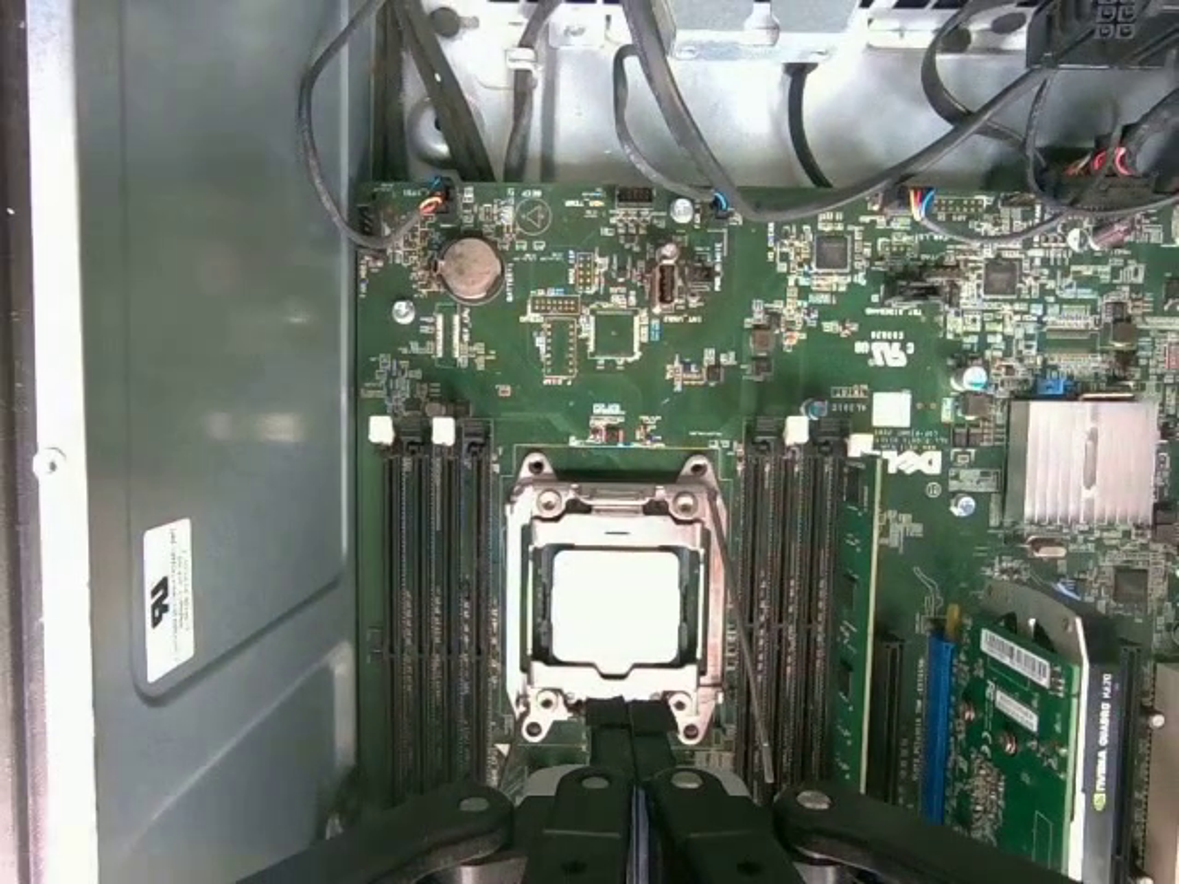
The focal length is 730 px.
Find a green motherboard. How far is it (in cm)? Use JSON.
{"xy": [881, 385], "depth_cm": 25.5}
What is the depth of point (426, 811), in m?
0.104
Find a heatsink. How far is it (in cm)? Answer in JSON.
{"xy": [1078, 455], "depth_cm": 24.4}
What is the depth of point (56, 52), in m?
0.104
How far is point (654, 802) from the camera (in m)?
0.111
